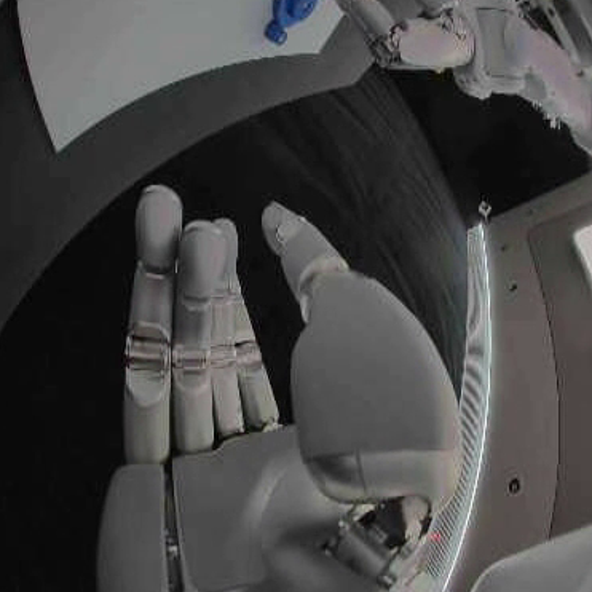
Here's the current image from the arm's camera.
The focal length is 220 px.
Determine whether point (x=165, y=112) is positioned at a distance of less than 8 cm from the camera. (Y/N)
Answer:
N
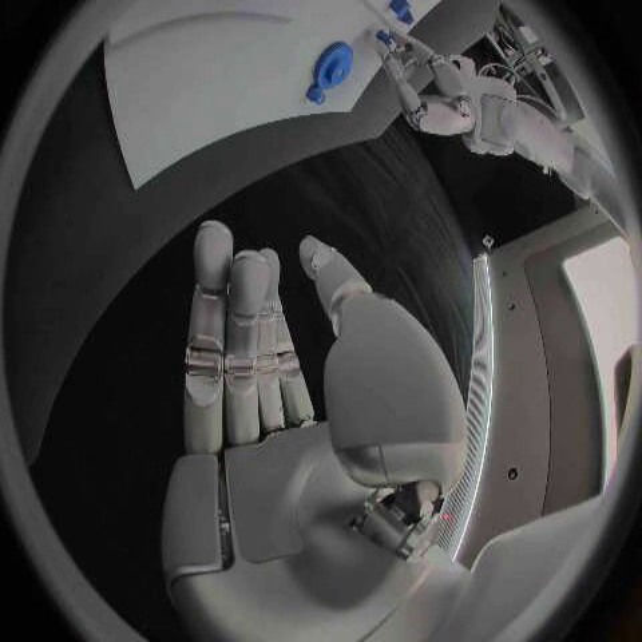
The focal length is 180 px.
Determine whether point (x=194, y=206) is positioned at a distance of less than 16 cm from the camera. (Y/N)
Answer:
N
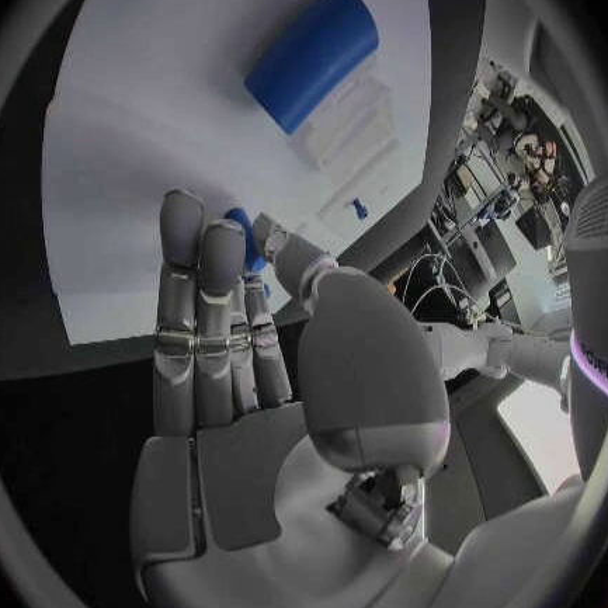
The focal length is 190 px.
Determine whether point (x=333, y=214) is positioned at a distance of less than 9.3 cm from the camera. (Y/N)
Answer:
N
